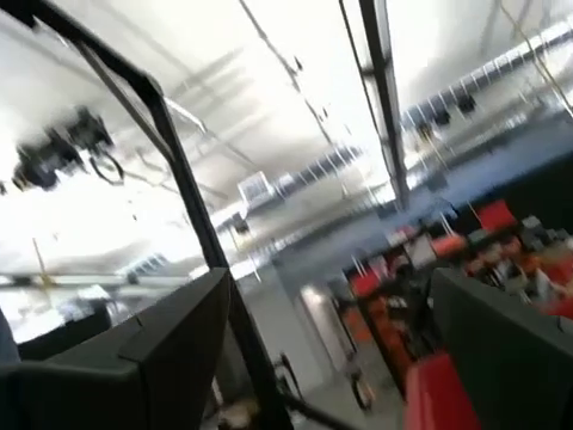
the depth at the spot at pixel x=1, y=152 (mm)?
2729 millimetres
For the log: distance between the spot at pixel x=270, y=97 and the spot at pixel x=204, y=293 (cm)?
344 centimetres
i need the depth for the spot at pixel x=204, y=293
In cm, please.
9 centimetres
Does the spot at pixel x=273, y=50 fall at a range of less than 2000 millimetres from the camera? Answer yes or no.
no
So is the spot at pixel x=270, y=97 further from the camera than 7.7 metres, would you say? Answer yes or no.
no
